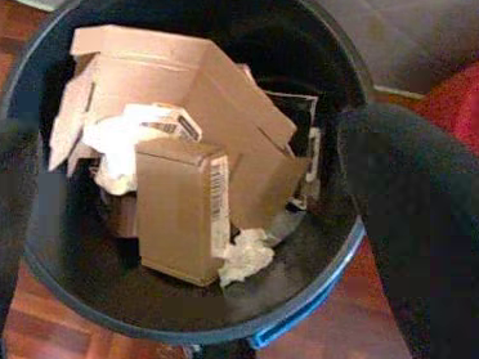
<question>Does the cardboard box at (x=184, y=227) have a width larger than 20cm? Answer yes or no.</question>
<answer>no</answer>
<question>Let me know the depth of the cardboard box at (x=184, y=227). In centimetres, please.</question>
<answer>about 50.5cm</answer>
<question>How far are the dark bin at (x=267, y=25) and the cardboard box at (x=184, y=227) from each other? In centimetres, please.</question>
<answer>about 20.7cm</answer>
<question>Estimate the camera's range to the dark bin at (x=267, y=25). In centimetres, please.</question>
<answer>about 45.2cm</answer>
